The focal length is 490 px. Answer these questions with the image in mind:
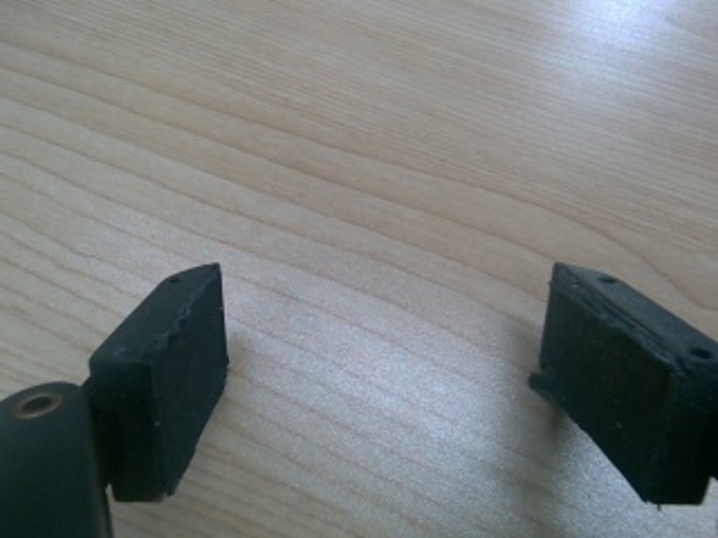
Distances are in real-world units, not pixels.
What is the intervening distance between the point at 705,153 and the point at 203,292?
0.14m

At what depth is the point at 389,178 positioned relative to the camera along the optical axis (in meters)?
0.13

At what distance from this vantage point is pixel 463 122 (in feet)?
0.47

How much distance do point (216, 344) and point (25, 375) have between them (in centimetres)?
5.4

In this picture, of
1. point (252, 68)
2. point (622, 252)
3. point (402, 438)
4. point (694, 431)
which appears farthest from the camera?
point (252, 68)

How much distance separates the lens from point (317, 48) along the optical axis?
0.519 feet

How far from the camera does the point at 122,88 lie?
0.15 m

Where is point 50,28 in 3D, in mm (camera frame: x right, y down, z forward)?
(-105, -82, 161)

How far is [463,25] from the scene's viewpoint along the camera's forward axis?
165 mm

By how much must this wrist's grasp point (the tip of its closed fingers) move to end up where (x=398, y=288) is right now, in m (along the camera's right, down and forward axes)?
(0.004, -0.002, 0.005)

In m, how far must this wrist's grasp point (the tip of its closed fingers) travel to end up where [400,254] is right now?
0.01

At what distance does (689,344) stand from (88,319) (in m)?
0.12

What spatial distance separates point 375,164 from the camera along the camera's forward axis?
13.5cm

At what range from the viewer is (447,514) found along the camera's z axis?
9.5cm

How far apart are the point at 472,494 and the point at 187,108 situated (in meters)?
0.13

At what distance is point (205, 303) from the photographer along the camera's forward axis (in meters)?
0.08

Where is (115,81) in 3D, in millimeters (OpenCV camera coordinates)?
(-76, -59, 150)

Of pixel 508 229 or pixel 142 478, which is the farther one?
pixel 508 229

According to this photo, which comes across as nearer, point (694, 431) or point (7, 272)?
point (694, 431)

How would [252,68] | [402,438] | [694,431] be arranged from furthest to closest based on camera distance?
[252,68] → [402,438] → [694,431]

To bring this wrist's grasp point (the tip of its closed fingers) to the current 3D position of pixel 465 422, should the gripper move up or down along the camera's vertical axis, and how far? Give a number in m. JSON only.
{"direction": "down", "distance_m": 0.026}

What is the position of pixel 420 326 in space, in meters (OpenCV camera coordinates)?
(0.014, 0.013, 0.114)

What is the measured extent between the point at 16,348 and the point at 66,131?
0.220 ft

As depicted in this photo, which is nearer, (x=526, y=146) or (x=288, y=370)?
(x=288, y=370)

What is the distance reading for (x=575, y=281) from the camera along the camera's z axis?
0.274 ft

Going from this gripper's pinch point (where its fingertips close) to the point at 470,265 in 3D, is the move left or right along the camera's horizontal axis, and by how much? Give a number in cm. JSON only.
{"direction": "right", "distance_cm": 2.2}
